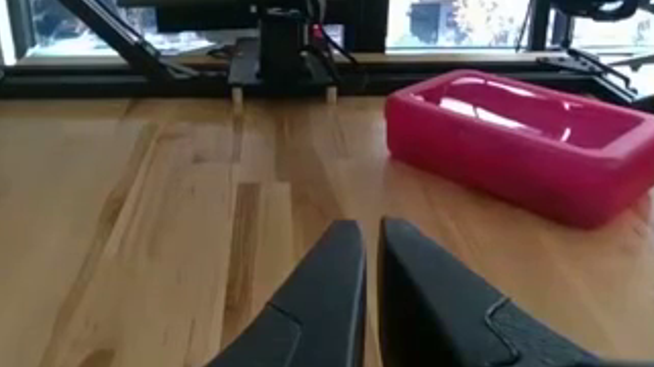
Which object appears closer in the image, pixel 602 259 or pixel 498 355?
pixel 498 355

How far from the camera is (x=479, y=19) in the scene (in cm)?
320.7

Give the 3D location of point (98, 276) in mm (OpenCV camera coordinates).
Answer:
(-148, 60, 427)

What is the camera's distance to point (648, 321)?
40.7 cm

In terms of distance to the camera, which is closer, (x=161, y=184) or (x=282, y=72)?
(x=161, y=184)

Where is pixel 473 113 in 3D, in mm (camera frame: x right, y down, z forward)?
(143, -70, 652)

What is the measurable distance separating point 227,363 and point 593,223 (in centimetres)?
48.6

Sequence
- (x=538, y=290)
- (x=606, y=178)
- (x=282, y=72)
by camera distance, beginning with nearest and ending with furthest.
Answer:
(x=538, y=290) < (x=606, y=178) < (x=282, y=72)

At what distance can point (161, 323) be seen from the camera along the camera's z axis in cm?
39.0

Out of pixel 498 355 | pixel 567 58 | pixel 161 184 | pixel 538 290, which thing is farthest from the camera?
pixel 567 58

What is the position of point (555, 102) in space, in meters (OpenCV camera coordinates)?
(0.212, -0.076, 0.620)

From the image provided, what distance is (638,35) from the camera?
342.1cm

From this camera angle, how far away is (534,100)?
0.63 metres

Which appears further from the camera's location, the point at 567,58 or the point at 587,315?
the point at 567,58

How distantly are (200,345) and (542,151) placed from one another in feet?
0.95

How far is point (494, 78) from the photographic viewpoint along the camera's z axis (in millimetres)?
665

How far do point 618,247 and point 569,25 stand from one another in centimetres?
307.5

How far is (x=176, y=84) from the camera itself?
0.74 metres

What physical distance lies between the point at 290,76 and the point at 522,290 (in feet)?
1.32

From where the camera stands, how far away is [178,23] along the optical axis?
0.99m

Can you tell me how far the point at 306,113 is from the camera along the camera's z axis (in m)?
0.71

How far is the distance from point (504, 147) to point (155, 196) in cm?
27.8

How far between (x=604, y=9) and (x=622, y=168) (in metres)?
2.88
